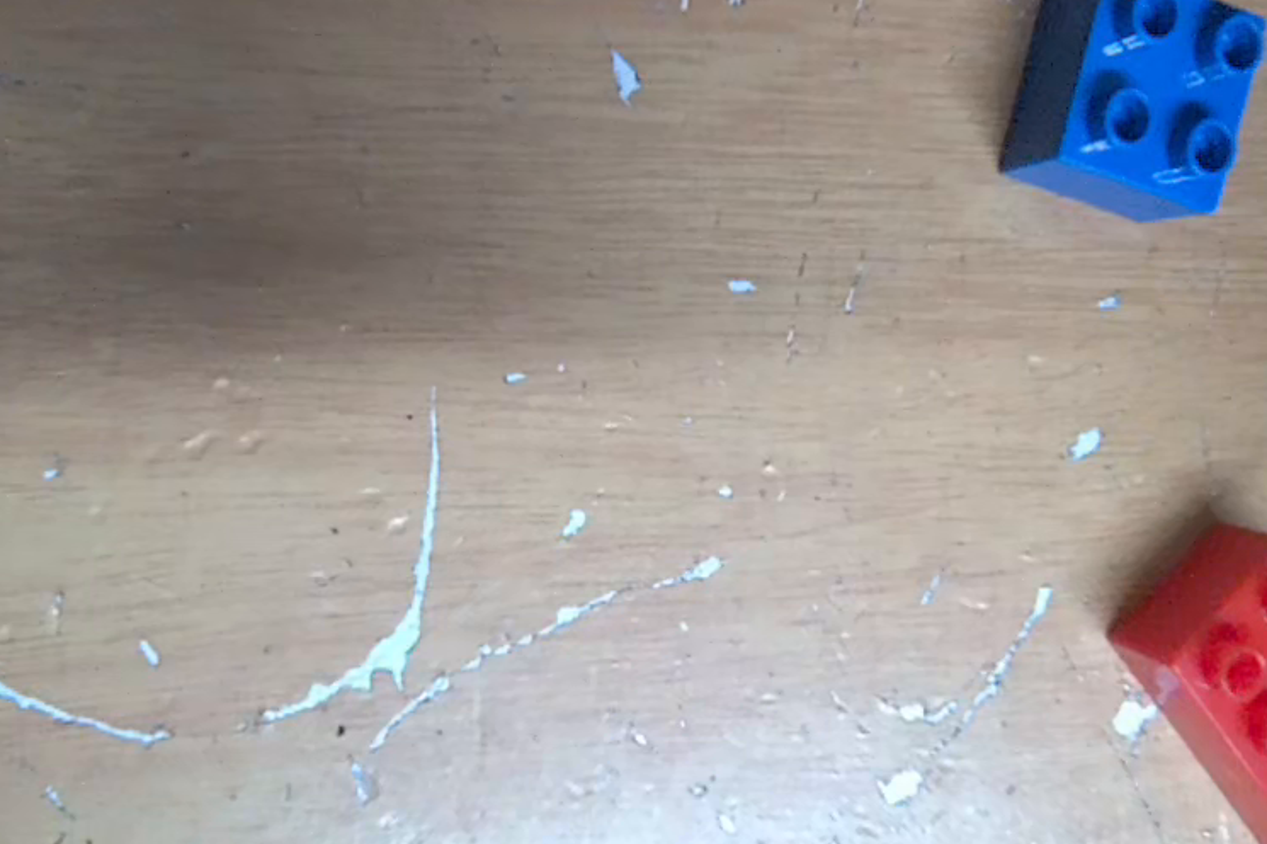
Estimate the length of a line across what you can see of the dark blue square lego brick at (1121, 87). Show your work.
Actual size ≈ 3.6 cm
Opposite edges: (1028, 63), (1242, 120)
Size in pixels = √((1242 − 1028)² + (120 − 63)²) = 221 px
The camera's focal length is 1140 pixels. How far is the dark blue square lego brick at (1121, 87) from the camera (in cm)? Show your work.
Distance = focal length × actual size / size in pixels = 1140 × 3.6 / 221 = 18.6 cm
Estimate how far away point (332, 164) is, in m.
0.19
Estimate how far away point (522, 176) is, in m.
0.19
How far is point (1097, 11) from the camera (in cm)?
19.1
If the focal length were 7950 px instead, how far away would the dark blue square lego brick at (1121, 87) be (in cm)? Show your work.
Distance = focal length × actual size / size in pixels = 7950 × 3.6 / 221 = 129.5 cm
